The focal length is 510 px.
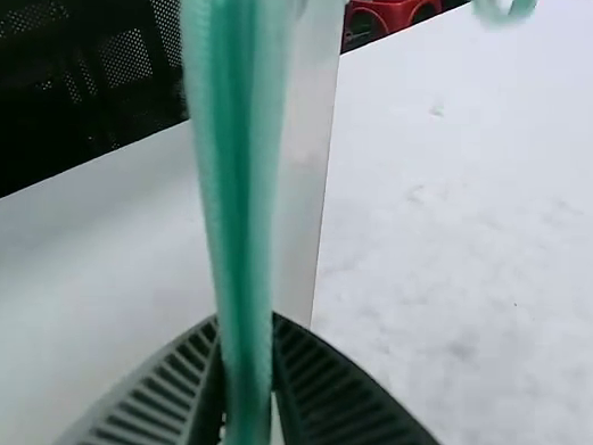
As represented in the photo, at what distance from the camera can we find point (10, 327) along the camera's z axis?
32.6 centimetres

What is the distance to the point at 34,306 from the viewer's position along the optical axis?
337 millimetres

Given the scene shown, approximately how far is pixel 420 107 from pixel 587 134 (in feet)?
0.45

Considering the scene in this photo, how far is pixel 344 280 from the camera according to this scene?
327 mm

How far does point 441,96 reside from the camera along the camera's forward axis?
0.48m

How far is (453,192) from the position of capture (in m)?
0.38

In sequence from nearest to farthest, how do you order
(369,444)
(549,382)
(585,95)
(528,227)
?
(369,444) → (549,382) → (528,227) → (585,95)

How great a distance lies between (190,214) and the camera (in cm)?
39.1

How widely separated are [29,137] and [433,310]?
1.347ft

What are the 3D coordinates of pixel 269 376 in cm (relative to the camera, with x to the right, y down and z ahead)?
(-0.6, 3.4, 11.3)

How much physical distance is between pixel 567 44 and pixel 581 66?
0.05m

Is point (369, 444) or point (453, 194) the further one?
point (453, 194)

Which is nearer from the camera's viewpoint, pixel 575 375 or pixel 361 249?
pixel 575 375

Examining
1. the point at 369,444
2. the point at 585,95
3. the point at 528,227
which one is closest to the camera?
the point at 369,444

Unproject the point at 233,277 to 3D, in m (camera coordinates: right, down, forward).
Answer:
(-0.013, 0.011, 0.104)

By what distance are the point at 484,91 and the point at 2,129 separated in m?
0.45

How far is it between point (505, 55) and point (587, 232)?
0.27 metres

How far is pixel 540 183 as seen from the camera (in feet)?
1.23

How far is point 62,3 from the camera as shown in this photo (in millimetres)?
411

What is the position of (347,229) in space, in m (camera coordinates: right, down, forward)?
(0.036, 0.005, 0.362)

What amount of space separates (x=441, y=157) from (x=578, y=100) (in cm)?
14.3

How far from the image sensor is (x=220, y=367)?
10.9 cm

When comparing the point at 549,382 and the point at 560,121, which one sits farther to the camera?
the point at 560,121
